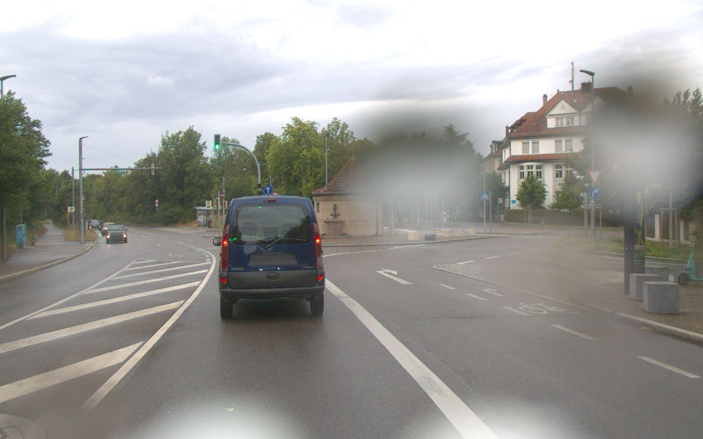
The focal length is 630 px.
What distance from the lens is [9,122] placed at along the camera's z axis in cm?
2688

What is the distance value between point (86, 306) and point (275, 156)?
5950 cm

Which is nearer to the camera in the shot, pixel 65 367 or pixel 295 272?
pixel 65 367

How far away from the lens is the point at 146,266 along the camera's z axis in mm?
23107

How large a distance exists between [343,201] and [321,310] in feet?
96.5

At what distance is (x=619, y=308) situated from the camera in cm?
1018

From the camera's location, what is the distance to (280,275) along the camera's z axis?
902 cm

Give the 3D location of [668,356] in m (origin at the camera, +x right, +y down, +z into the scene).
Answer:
(3.59, 1.48, 7.15)

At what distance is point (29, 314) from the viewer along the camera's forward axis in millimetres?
11092

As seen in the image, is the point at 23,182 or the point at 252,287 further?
the point at 23,182

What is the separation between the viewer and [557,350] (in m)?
7.41

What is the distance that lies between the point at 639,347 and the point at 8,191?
27.3m

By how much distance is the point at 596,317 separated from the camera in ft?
33.2

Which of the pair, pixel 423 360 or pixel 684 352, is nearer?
pixel 423 360

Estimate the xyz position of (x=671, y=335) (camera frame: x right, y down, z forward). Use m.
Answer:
(4.35, 1.50, 8.59)

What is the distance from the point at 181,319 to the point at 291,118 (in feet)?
212

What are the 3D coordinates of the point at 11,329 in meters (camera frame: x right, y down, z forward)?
(-5.10, 1.58, 9.46)

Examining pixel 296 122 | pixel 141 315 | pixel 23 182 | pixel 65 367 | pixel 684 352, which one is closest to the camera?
pixel 65 367

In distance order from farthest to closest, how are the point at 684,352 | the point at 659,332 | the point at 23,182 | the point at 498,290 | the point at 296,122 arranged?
the point at 296,122 → the point at 23,182 → the point at 498,290 → the point at 659,332 → the point at 684,352

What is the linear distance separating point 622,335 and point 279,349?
4666 millimetres

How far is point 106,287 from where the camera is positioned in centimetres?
1579

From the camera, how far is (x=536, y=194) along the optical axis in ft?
243

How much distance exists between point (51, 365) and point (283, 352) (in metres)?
3.10
